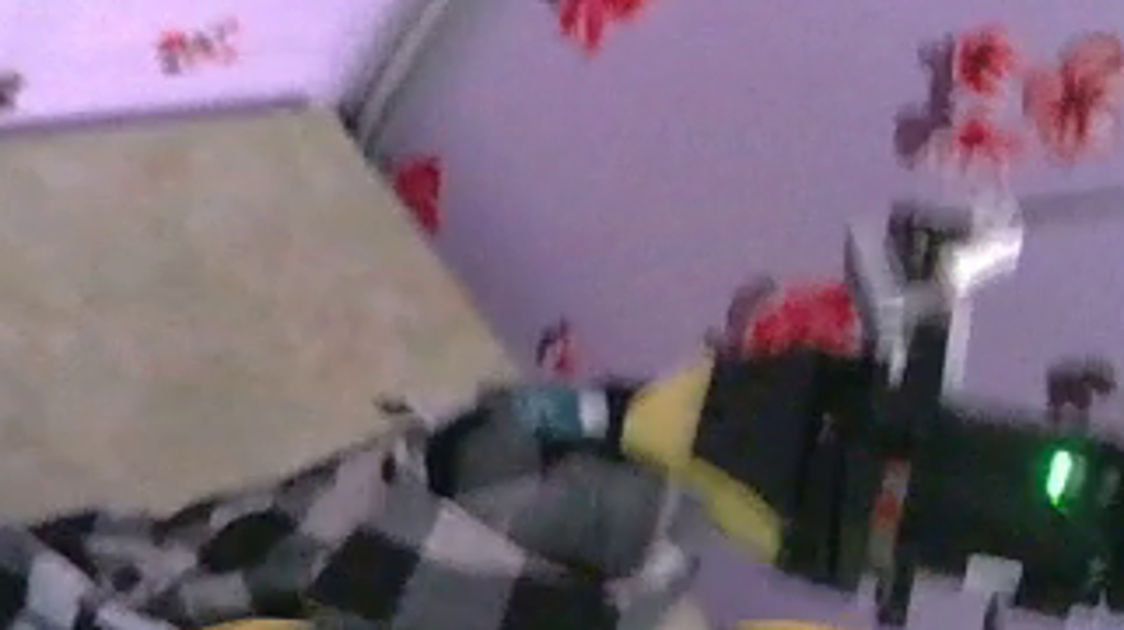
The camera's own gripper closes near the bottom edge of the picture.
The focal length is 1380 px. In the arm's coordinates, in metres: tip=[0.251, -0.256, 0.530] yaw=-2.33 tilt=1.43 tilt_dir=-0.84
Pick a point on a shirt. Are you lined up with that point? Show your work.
Shirt: pixel (404, 558)
Going straight down, the gripper lands: below the picture
Error right in the picture ≈ 0.113 m
Error up in the picture ≈ 0.223 m
Picture right, in the arm's axes = (cos(yaw), sin(yaw)) = (cos(-2.33), sin(-2.33)) = (-0.688, -0.725)
Picture up, in the arm's axes = (-sin(yaw), cos(yaw)) = (0.725, -0.688)
Move = error right × picture right + error up × picture up = 0.113 × (-0.688, -0.725) + 0.223 × (0.725, -0.688) = (0.084, -0.235) m
Goal = tip + move = (0.251, -0.256) + (0.084, -0.235) = (0.335, -0.491) m
Length of the move = √(0.084² + (-0.235)²) = 0.250 m
Lined up (within 0.02 m)? 0.250 ≥ 0.02, so no
